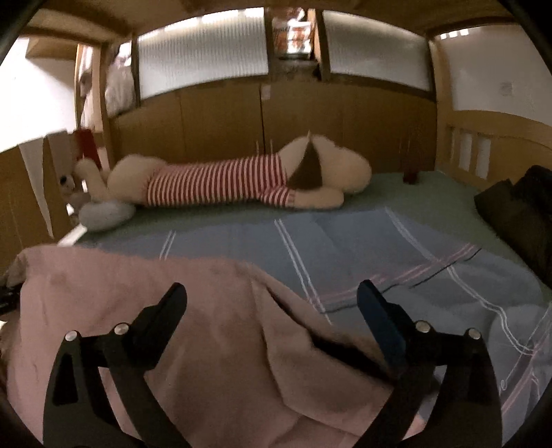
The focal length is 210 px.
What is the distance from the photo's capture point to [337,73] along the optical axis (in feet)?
2.72

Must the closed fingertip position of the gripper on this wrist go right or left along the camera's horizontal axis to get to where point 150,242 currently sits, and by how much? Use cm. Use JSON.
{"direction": "left", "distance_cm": 35.1}

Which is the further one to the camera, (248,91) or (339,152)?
(248,91)

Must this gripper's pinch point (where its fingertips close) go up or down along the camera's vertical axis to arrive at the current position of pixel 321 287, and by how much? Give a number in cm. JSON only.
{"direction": "down", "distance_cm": 7.3}

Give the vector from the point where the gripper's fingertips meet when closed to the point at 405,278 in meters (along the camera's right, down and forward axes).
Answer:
(0.245, 0.063, 0.205)

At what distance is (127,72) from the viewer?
0.71 meters

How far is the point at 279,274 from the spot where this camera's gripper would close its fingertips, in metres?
0.28

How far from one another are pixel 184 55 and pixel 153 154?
0.56 metres

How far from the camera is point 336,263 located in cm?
40.4

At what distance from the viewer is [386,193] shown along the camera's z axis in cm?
74.3

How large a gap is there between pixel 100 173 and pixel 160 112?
0.41m

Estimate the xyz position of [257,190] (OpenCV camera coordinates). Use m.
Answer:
(-0.053, -0.114, 0.702)

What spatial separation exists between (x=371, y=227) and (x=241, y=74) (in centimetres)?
91.8

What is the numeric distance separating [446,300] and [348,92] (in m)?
0.98

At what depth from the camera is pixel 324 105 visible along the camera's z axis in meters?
0.88

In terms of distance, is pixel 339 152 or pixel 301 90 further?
pixel 301 90

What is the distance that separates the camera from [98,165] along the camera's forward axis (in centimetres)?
74.0

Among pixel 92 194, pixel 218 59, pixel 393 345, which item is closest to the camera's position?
pixel 393 345

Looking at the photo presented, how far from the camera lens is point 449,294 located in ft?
0.89

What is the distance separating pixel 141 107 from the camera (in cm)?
81.7

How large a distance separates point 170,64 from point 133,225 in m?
0.85

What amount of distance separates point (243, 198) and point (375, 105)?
2.720ft

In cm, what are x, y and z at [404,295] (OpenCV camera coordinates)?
(22.0, 11.9, 29.6)

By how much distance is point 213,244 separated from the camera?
510mm

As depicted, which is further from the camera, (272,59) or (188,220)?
(272,59)

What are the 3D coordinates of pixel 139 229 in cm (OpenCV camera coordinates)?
(-45.5, 1.5, 62.0)

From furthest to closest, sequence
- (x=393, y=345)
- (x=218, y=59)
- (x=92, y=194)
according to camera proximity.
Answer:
(x=218, y=59) > (x=92, y=194) > (x=393, y=345)
